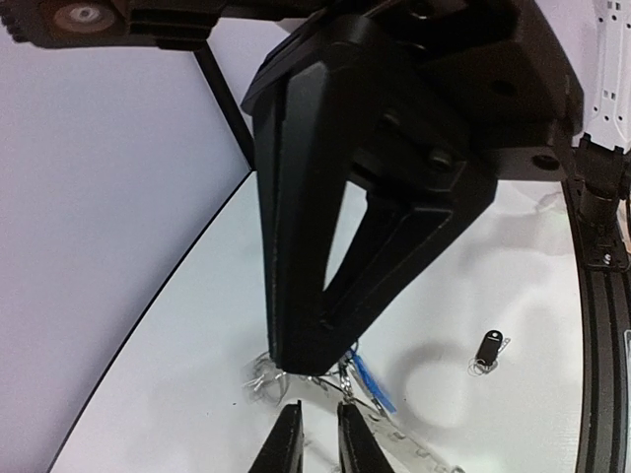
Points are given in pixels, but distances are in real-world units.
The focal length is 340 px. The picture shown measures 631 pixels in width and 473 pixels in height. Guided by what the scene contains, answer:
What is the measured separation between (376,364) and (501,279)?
19.9 cm

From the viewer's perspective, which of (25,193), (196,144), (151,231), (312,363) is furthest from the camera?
(196,144)

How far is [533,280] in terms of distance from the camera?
37.0 centimetres

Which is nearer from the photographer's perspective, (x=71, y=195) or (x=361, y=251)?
(x=361, y=251)

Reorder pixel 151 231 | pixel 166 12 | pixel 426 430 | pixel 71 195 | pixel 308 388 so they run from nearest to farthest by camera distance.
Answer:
pixel 166 12 → pixel 426 430 → pixel 308 388 → pixel 71 195 → pixel 151 231

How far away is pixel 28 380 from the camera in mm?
409

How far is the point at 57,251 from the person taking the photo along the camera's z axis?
473mm

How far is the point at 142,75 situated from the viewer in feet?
1.902

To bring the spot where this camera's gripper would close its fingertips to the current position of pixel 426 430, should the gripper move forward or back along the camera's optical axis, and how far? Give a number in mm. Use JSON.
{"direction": "forward", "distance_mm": 208}

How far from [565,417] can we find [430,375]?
16.5cm

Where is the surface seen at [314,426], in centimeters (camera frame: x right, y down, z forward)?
(0.2, 4.8, 7.7)

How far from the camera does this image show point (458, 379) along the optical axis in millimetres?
326

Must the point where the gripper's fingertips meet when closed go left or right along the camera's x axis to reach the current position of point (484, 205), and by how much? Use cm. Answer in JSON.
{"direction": "right", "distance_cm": 5.1}

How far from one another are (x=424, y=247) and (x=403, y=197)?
0.062ft

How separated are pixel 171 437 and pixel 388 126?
47.8 centimetres

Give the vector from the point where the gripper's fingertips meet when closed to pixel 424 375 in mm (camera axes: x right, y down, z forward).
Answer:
(130, 102, 253)

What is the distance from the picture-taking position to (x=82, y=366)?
0.508 metres

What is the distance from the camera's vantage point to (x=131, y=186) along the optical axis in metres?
0.596

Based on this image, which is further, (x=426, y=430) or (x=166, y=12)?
(x=426, y=430)

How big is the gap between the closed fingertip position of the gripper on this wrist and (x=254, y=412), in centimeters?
34.1

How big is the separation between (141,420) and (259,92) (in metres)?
0.512

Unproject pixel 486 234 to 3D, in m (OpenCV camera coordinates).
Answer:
(0.266, -0.005, 0.455)

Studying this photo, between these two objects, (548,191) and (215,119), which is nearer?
(548,191)

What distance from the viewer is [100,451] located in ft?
1.279

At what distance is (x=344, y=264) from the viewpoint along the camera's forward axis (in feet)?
0.343

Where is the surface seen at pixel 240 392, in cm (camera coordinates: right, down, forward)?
(-8.9, 20.5, 41.0)

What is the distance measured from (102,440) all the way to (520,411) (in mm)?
585
